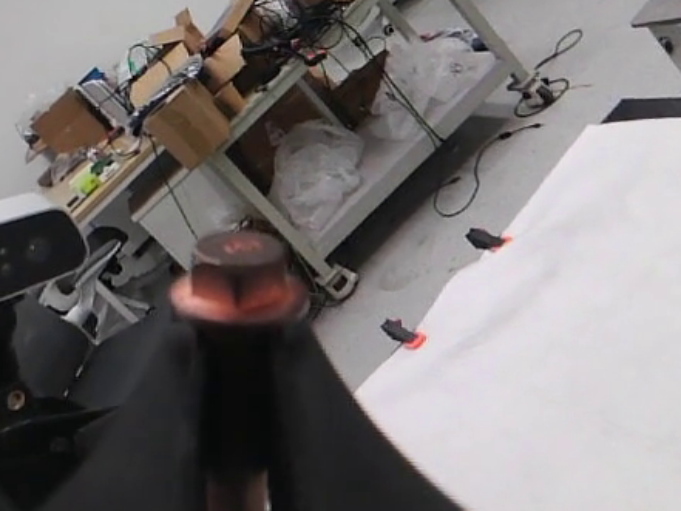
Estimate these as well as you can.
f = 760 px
Going by the picture, should the cardboard box at <189, 125> be shifted left or right to make it more off-centre?
(A) right
(B) left
Answer:
B
Laying a cloth over one half of the frame, left or right, which half leaves the part of the white cloth at <553, 403> covered?
(A) right
(B) left
Answer:
A
